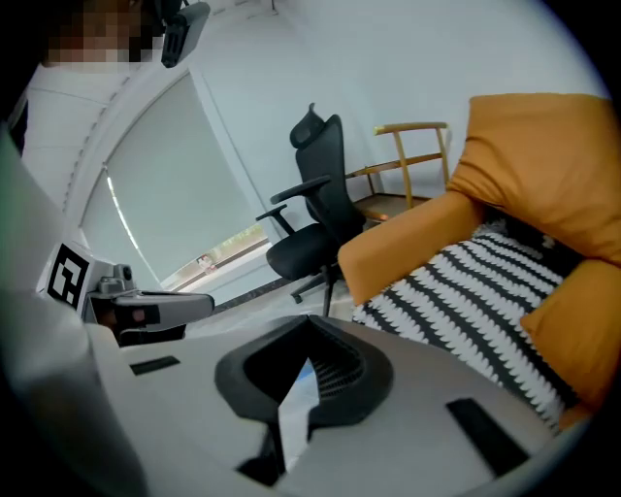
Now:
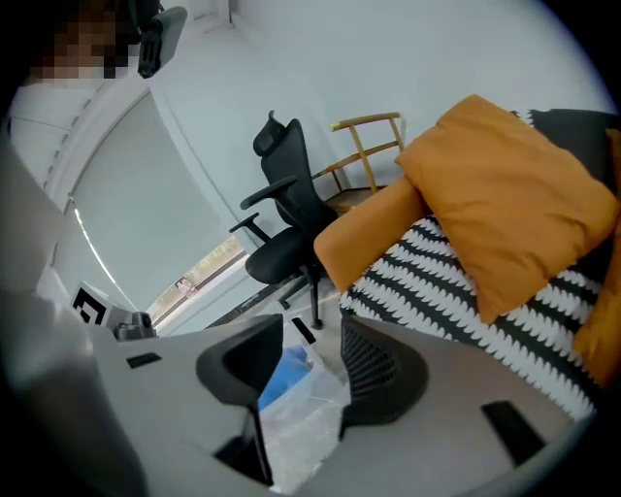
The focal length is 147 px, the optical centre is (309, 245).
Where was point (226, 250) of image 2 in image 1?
[250, 233]
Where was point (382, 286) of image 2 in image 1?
[399, 309]
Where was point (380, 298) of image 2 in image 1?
[394, 321]
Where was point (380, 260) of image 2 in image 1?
[403, 281]
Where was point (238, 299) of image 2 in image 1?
[254, 284]
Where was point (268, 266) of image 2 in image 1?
[289, 261]
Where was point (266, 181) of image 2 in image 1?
[298, 173]
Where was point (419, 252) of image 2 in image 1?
[444, 281]
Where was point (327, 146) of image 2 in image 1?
[366, 146]
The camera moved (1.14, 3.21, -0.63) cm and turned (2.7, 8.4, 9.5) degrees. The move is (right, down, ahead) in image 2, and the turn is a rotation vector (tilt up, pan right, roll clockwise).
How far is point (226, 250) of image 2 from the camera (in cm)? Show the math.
Match in image 1: (250, 233)
Lens distortion: too large to triangulate
Estimated depth ~ 137.7 cm
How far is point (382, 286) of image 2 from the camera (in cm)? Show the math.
Match in image 1: (399, 309)
Lens distortion: too large to triangulate
Estimated depth ~ 33.2 cm
